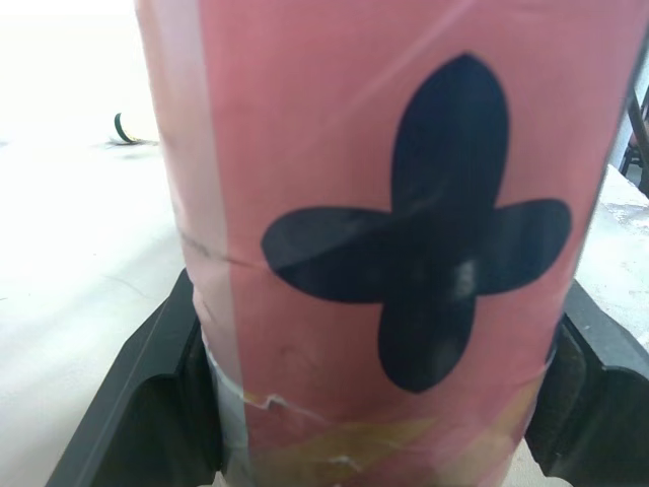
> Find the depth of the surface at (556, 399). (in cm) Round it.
6cm
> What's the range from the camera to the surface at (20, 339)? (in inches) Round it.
5in
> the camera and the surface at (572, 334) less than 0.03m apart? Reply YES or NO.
NO
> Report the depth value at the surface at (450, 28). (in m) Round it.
0.04m
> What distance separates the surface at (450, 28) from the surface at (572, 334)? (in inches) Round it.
2in
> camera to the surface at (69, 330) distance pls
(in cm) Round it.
13cm
